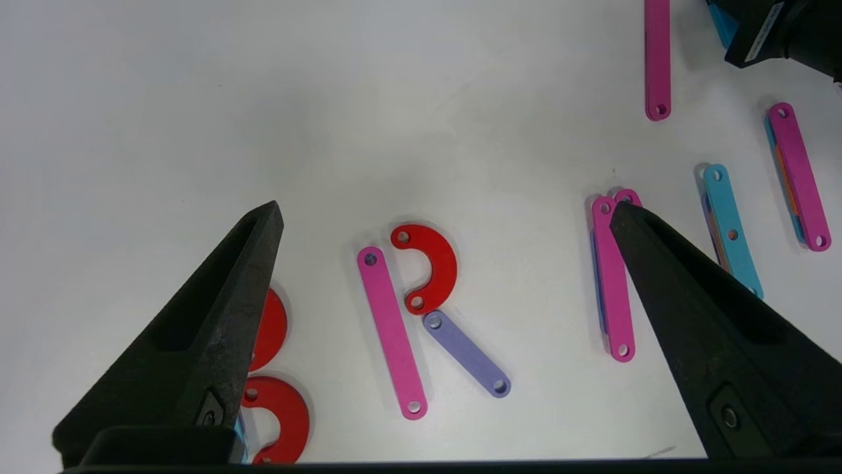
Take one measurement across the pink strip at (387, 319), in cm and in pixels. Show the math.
True size ≈ 13.2 cm
Edges: (366, 247), (417, 419)
Size in pixels = √((417 − 366)² + (419 − 247)²) = 179 px
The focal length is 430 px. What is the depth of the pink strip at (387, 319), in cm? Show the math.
Distance = focal length × true size ÷ size in pixels = 430 × 13.2 ÷ 179 = 31.7 cm
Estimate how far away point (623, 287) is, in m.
0.333
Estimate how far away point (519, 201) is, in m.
0.338
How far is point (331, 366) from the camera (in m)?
0.318
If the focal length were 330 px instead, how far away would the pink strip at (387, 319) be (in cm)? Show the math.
Distance = focal length × true size ÷ size in pixels = 330 × 13.2 ÷ 179 = 24.3 cm
